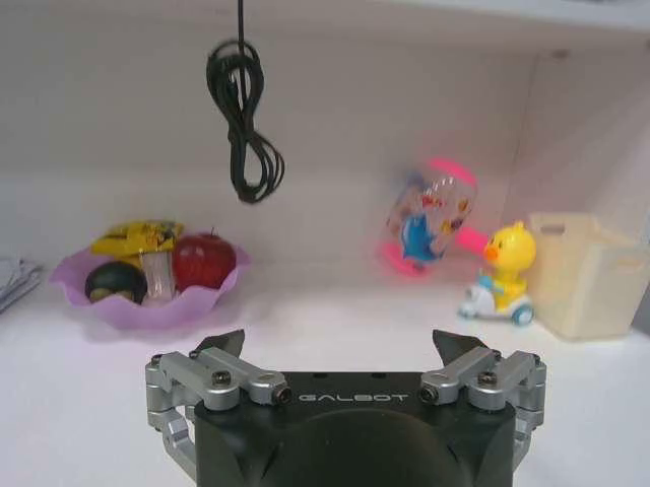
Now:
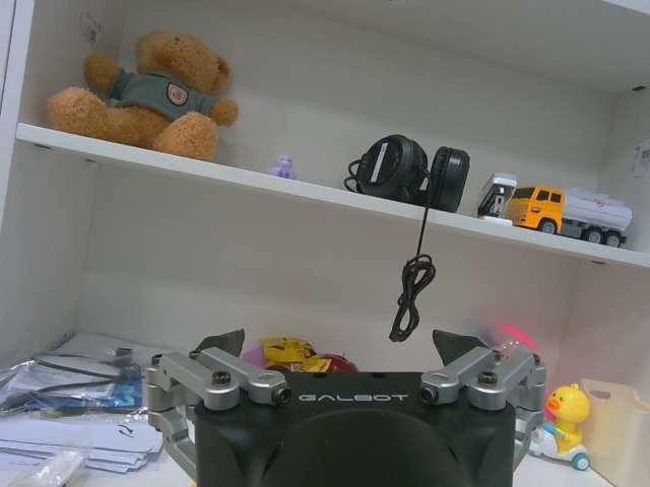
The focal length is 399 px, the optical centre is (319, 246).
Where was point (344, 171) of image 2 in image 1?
out of view
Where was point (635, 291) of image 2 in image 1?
[607, 83]
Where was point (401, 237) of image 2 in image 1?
[279, 53]
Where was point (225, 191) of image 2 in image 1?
out of view
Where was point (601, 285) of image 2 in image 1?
[563, 85]
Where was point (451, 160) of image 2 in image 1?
out of view
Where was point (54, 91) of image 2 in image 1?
out of view
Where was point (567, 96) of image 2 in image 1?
out of view
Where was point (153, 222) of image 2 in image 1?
out of view
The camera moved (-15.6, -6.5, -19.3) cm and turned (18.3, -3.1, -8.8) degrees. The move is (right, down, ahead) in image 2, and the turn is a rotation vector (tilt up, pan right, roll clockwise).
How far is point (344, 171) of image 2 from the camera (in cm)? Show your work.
Match in image 1: out of view, so can't triangulate
Depth by eye: about 74.7 cm
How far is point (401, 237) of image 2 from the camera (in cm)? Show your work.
Match in image 1: (279, 53)
Lens distortion: small
Without the rotation = (279, 53) rotated by (-18.3, 3.1, 8.8) degrees = (321, 191)
Parallax in x = 321 - 401 = -80 px
Pixels from centre = 321 - 319 = 2 px
Depth = (focal length * move right - pixels from centre * move ahead) / parallax = (399 * (-15.6) - 2 * (-19.3)) / (-80) = (-6224.4 - (-38.6)) / (-80) = -6185.8 / (-80) = 77.3 cm
